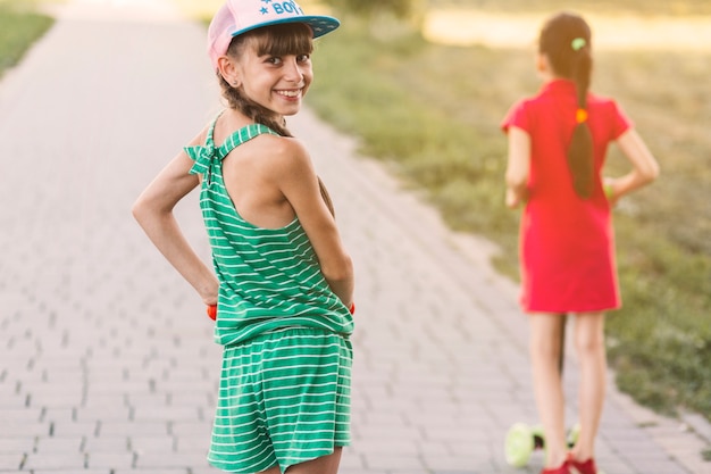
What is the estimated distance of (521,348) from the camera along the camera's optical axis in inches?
418

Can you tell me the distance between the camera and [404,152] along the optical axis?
2050 centimetres

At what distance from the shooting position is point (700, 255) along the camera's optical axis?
14.7 metres

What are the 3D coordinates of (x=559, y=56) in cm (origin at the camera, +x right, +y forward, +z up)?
(74, 674, 66)

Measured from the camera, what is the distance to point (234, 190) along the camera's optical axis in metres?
4.33

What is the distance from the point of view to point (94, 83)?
27441mm

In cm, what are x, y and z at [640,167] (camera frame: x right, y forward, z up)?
(106, 692, 26)

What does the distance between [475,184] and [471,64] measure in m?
18.4

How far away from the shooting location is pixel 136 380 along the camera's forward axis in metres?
8.92

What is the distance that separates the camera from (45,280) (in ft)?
38.7

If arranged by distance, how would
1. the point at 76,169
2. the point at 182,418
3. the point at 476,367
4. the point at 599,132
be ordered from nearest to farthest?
the point at 599,132 < the point at 182,418 < the point at 476,367 < the point at 76,169

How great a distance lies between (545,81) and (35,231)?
757cm

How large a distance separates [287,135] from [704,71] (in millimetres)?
31342

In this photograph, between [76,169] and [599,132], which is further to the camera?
[76,169]

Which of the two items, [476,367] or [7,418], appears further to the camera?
[476,367]

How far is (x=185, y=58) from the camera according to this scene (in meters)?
32.7

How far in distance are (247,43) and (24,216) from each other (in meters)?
10.6

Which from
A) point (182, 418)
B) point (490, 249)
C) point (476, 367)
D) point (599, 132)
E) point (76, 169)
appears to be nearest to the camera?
point (599, 132)

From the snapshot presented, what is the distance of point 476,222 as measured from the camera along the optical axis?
1555cm

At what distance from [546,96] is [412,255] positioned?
7190mm

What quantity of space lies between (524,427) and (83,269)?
5.31 m

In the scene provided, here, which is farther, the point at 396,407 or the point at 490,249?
the point at 490,249

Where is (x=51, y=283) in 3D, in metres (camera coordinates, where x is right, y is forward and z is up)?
(-1.92, 11.69, -0.29)
